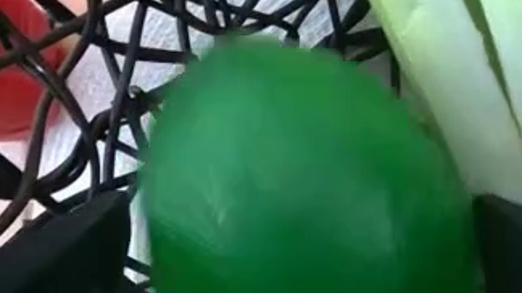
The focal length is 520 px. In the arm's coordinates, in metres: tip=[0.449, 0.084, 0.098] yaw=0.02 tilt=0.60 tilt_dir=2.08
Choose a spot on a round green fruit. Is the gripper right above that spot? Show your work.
Round green fruit: at (300, 166)
Where the gripper would land: (305, 215)
Offset right in the picture ~ 0.004 m
Offset up in the picture ~ 0.008 m
Picture right, in the arm's axes = (cos(yaw), sin(yaw)) = (cos(0.02), sin(0.02)) = (1.000, 0.020)
Picture up, in the arm's axes = (-sin(yaw), cos(yaw)) = (-0.020, 1.000)
Move = offset right * picture right + offset up * picture up = 0.004 * (1.000, 0.020) + 0.008 * (-0.020, 1.000) = (0.004, 0.008) m
Target = tip + move = (0.449, 0.084) + (0.004, 0.008) = (0.453, 0.092) m
Length of the move = sqrt(0.004**2 + 0.008**2) = 0.009 m
Lined up (within 0.02 m)? 0.009 < 0.02, so yes
